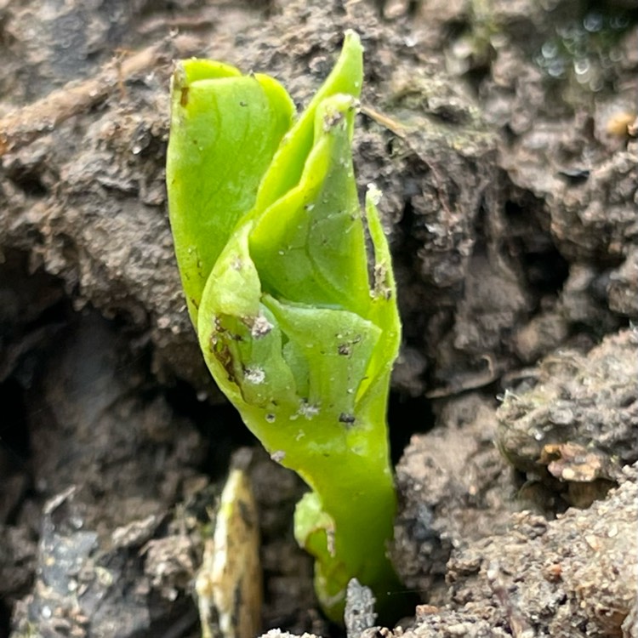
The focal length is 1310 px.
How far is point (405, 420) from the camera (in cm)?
9.3
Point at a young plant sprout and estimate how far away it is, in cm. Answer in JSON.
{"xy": [294, 295], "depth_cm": 7.1}
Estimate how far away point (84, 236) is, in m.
0.085
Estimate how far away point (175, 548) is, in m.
0.085
